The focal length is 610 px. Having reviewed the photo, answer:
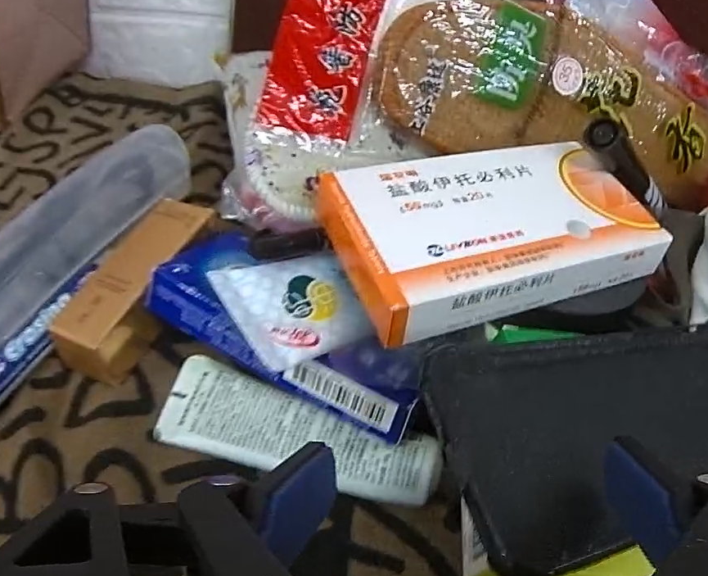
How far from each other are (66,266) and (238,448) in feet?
0.39

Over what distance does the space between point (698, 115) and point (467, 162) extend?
15.6 centimetres

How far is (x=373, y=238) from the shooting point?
7.52 inches

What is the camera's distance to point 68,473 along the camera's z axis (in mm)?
203

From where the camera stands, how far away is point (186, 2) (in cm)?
39.1

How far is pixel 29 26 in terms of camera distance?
33.6cm

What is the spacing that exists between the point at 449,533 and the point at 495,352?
74 millimetres

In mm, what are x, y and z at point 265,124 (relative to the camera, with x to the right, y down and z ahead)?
(-33, -58, 213)

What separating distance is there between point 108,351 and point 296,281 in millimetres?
78

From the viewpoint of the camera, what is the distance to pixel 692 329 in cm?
20.2

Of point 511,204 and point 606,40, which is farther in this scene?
point 606,40

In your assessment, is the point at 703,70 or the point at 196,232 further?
the point at 703,70

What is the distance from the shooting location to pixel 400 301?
6.86 inches

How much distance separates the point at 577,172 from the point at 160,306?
17.0cm

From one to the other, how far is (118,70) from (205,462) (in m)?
0.35

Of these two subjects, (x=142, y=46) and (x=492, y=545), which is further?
(x=142, y=46)

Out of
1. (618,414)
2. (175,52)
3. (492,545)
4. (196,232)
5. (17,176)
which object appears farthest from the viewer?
(175,52)

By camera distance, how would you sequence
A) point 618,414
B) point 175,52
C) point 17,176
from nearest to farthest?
point 618,414, point 17,176, point 175,52

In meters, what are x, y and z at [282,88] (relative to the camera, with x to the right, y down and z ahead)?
(-0.027, -0.070, 0.210)

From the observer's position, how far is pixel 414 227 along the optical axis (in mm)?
196

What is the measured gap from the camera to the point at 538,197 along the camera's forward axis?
0.699 ft

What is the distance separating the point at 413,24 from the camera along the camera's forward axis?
21.3cm

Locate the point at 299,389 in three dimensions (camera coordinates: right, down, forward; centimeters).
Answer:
(-2.0, 3.5, 21.1)
